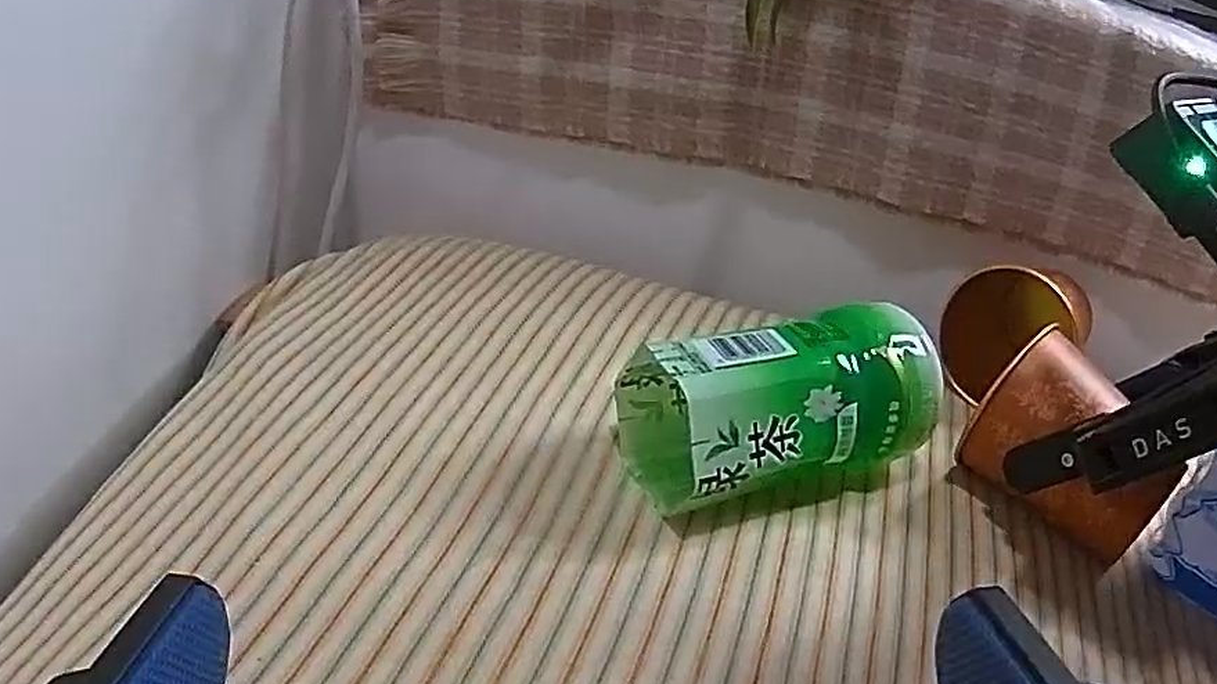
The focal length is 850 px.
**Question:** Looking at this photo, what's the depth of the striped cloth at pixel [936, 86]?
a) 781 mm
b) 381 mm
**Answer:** b

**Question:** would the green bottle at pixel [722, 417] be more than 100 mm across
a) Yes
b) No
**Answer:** b

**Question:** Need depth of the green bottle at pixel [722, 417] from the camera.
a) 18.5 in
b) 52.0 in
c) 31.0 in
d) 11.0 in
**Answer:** d

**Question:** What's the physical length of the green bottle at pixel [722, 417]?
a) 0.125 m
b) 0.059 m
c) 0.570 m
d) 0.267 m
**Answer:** a

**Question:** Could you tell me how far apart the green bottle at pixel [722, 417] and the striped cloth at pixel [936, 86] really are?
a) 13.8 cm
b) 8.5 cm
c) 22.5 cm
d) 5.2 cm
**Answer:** c

